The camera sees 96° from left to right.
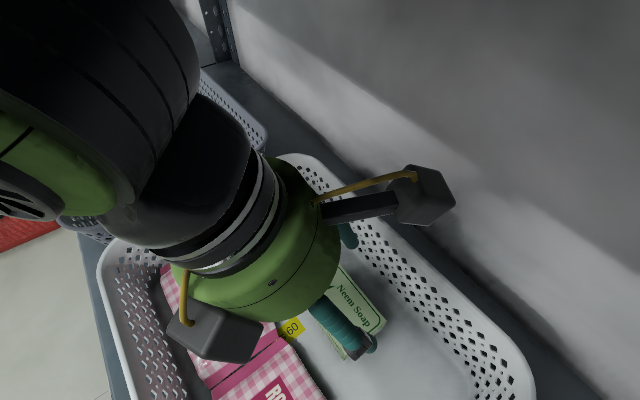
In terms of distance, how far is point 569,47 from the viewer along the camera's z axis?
188 mm

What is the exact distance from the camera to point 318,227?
0.14 m

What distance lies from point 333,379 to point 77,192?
0.29 metres

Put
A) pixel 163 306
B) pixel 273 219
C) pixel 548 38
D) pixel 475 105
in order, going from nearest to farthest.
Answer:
1. pixel 273 219
2. pixel 548 38
3. pixel 475 105
4. pixel 163 306

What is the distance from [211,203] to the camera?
3.90 inches

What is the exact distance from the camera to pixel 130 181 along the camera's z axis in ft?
0.25

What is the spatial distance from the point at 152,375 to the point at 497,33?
393 mm

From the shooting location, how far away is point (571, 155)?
214 mm

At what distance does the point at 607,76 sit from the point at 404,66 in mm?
165

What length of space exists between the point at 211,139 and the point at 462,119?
0.25m

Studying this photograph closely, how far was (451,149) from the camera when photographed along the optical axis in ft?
0.99

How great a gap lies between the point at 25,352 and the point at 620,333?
170.8cm

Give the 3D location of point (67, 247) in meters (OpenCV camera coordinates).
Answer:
(-1.224, 0.230, 1.399)

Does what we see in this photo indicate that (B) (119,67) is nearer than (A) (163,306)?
Yes

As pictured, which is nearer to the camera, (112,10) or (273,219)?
(112,10)

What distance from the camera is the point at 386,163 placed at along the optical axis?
1.320 feet

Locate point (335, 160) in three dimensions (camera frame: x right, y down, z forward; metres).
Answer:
(0.026, -0.067, 0.489)

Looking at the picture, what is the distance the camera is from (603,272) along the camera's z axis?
0.23 m

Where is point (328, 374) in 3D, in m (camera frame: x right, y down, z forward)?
(0.009, 0.176, 0.291)

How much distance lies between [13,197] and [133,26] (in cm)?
5.0

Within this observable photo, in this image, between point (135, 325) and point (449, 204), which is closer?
point (449, 204)

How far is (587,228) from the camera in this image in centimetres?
22.8

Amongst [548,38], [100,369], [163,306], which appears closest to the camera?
[548,38]
